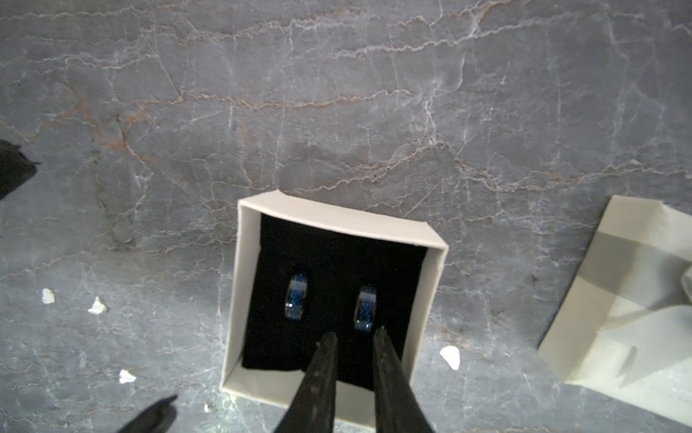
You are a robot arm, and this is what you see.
Question: Could you estimate how far the surface at (368,109) is from the camera?
a: 2.7 centimeters b: 1.3 centimeters c: 10.9 centimeters d: 5.4 centimeters
Answer: c

Question: How far is the surface at (150,370) from where the picture was taken?
a: 23.8 centimeters b: 7.6 centimeters c: 13.5 centimeters d: 42.1 centimeters
Answer: c

Question: Tell me the distance between the camera and the surface at (178,123).
a: 22.3 centimeters b: 11.6 centimeters
Answer: b

Question: What's nearer the camera in this picture, the surface at (182,390) or the surface at (557,369)?
a: the surface at (182,390) b: the surface at (557,369)
Answer: b

Question: Any idea how far the surface at (557,369) is from the surface at (178,123)?
a: 9.1 centimeters b: 19.9 centimeters c: 4.2 centimeters
Answer: b

Question: Need depth of the surface at (120,215) from the camera.
a: 24.1 centimeters b: 12.4 centimeters c: 46.7 centimeters
Answer: b

Question: depth from camera for the surface at (533,347)
a: 6.9 centimeters b: 11.7 centimeters
Answer: b

Question: How far is it from the surface at (533,347) over to the surface at (368,109)?
a: 7.1 centimeters b: 13.0 centimeters
Answer: b

